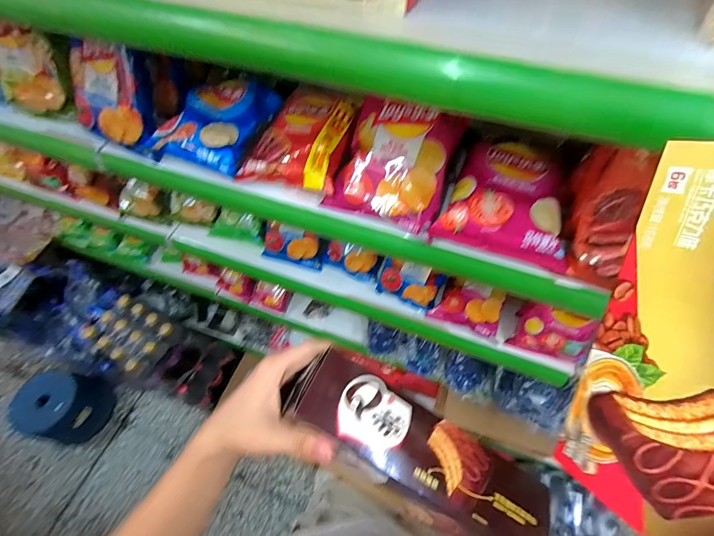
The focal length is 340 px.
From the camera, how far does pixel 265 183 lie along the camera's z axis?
20.16 inches

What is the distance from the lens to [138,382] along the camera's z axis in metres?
1.05

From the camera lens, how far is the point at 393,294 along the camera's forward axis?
70.2 cm

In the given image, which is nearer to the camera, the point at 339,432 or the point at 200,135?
the point at 339,432

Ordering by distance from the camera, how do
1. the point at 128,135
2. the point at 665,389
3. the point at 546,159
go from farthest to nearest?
the point at 128,135
the point at 546,159
the point at 665,389

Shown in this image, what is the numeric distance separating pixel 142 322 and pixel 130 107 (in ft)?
2.31

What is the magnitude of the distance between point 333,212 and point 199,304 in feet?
3.48

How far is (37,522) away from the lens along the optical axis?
1.19 meters

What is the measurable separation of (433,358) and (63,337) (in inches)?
48.58

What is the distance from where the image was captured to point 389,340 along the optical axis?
0.93 metres

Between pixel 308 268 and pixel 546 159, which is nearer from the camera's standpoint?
pixel 546 159

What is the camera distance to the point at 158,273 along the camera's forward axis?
3.773 ft

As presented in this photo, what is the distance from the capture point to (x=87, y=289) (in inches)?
44.37

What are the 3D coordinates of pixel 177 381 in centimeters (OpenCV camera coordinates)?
(-59.9, 37.9, 114.8)

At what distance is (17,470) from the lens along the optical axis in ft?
4.15

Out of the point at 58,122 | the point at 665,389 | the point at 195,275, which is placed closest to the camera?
the point at 665,389

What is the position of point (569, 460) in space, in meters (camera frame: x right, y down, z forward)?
(0.151, 0.137, 0.245)

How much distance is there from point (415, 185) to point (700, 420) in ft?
1.13

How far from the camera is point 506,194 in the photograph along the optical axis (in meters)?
0.43

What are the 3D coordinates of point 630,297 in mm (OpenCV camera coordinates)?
(160, 17, 202)

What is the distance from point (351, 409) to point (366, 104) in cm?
39.9

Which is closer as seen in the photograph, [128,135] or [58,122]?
[128,135]

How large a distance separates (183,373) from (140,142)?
2.748ft
